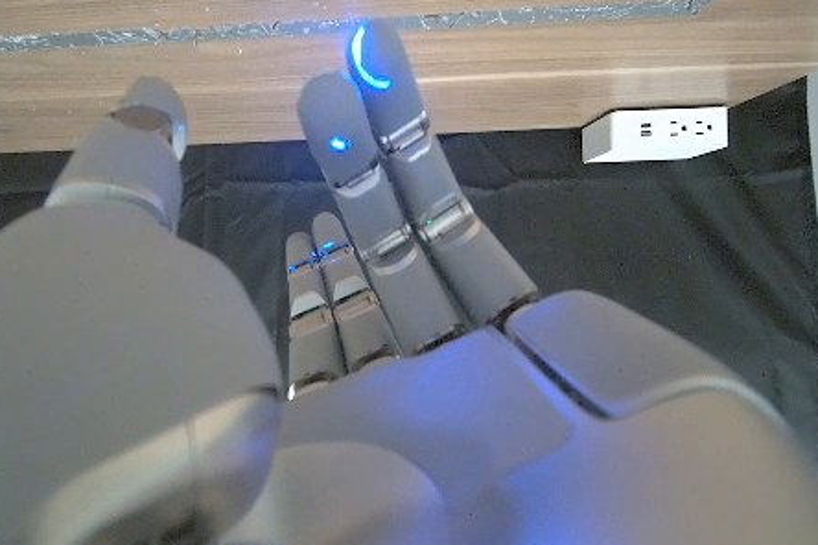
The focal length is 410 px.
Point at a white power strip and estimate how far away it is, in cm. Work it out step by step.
Location: (651, 135)
Edges: (653, 109), (655, 158)
Apparent span = √((655 − 653)² + (158 − 109)²) = 49 px
Actual span ≈ 5.9 cm
Depth = focal length × actual span / apparent span = 410 × 5.9 / 49 = 49.4 cm
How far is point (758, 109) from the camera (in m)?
0.497
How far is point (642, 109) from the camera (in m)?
0.477
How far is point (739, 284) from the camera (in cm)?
51.4
